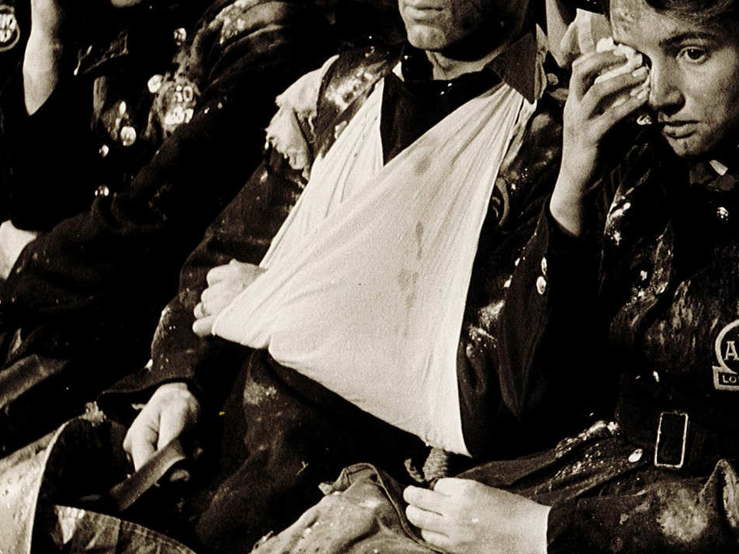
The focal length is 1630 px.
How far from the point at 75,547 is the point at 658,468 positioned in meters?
1.10

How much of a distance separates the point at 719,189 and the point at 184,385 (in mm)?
1105

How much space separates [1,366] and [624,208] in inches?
57.9

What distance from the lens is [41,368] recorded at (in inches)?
123

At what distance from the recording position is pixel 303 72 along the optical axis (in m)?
2.79

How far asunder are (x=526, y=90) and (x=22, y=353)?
121cm

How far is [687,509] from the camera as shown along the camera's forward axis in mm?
2158

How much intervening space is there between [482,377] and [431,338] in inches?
4.7

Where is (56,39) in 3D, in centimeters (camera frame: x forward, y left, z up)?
(306, 57, 44)

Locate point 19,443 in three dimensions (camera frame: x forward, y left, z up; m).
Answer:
(3.12, 0.65, -0.31)

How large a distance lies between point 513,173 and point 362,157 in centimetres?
30

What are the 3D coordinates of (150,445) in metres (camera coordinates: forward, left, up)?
(2.85, 0.37, -0.29)

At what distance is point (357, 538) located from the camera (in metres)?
2.51

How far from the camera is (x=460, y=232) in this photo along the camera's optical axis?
8.21ft

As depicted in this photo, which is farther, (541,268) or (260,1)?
(260,1)

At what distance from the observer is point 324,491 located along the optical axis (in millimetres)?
2638

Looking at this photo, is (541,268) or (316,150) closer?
(541,268)

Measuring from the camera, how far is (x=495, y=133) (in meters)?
2.49

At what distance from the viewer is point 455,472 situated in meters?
2.51

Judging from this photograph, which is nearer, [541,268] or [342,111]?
[541,268]

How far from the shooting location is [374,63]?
8.80 ft
